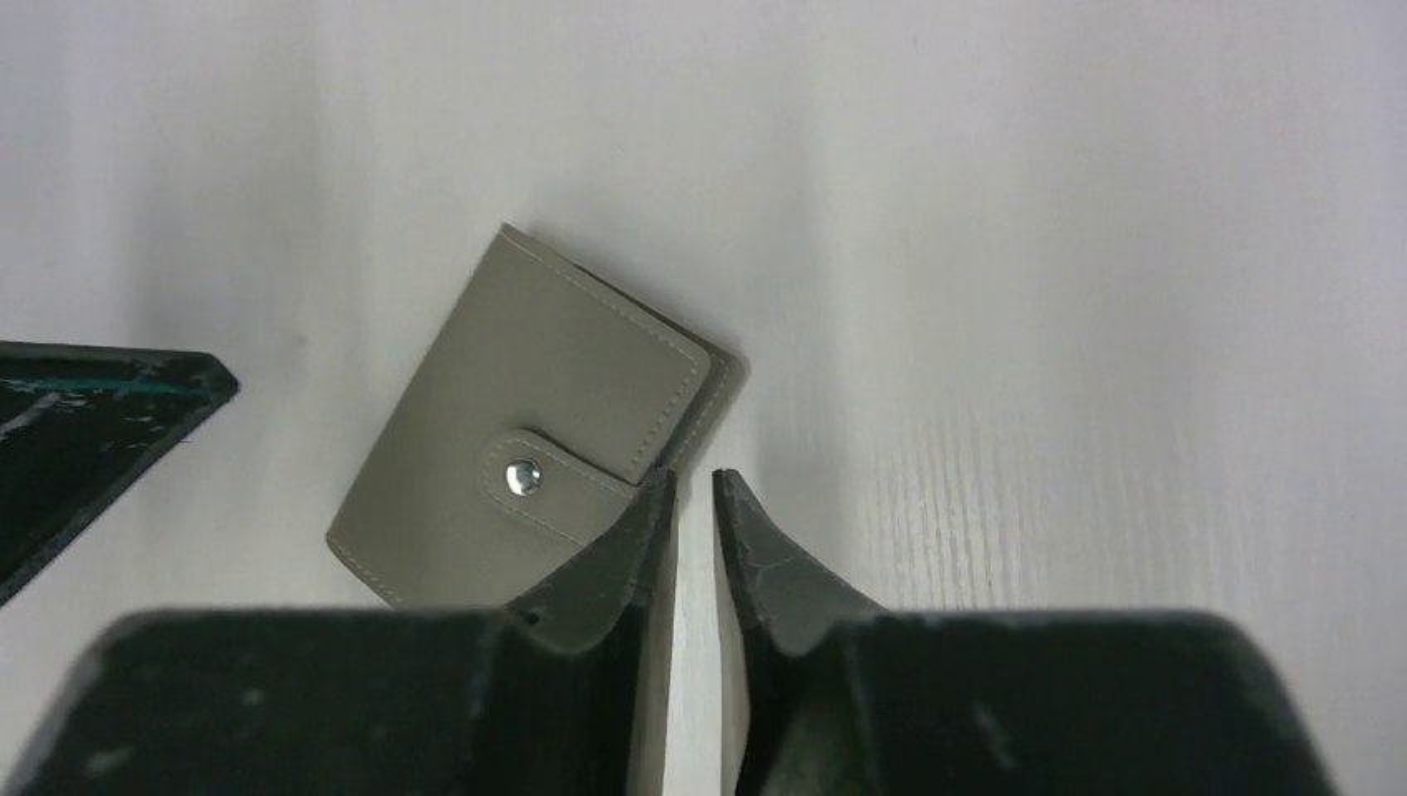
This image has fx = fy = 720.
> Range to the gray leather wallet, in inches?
7.4 inches.
